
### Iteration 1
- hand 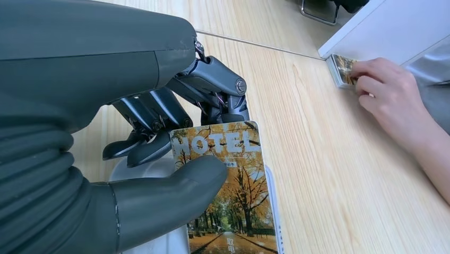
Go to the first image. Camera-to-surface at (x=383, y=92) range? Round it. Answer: 35 cm

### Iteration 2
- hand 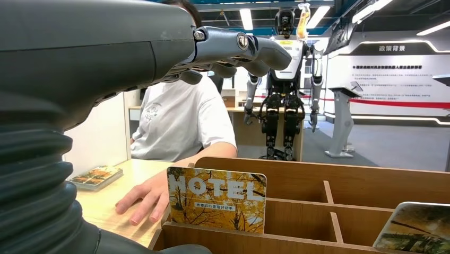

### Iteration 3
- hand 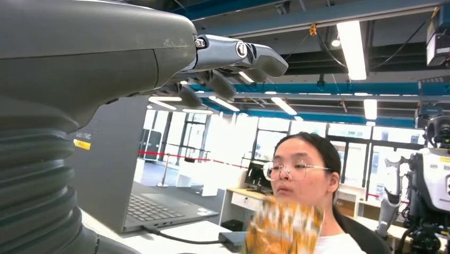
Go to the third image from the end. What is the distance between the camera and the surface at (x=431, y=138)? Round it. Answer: 34 cm
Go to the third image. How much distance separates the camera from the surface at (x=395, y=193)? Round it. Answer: 163 cm
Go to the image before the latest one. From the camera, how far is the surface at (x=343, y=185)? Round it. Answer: 16 cm
